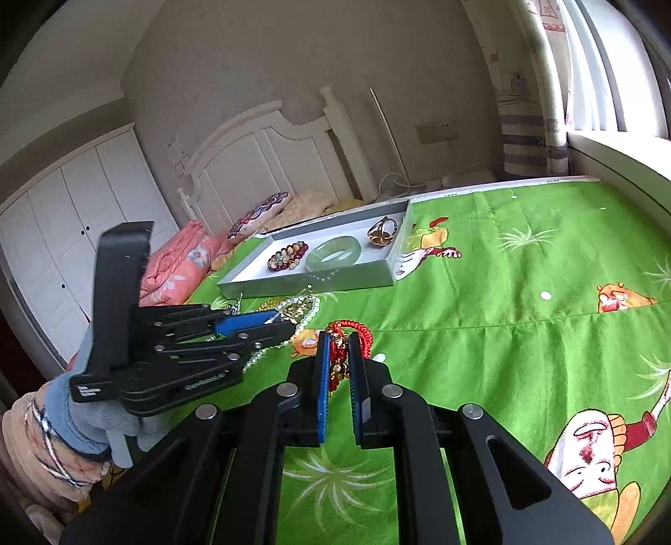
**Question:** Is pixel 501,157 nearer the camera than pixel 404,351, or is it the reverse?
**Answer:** I'd say pixel 404,351.

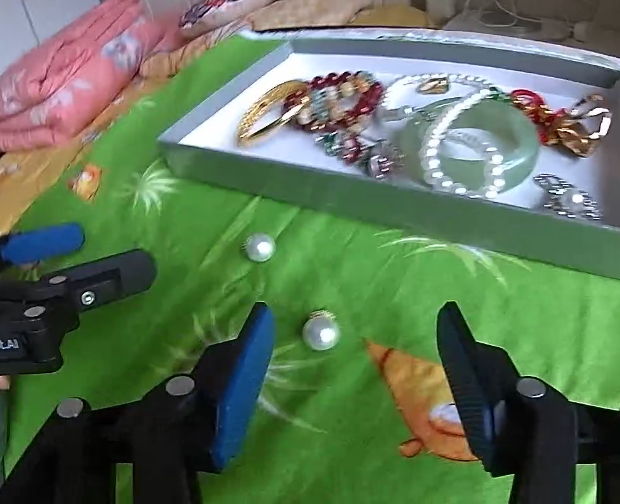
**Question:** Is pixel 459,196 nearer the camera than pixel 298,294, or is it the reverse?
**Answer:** I'd say pixel 459,196.

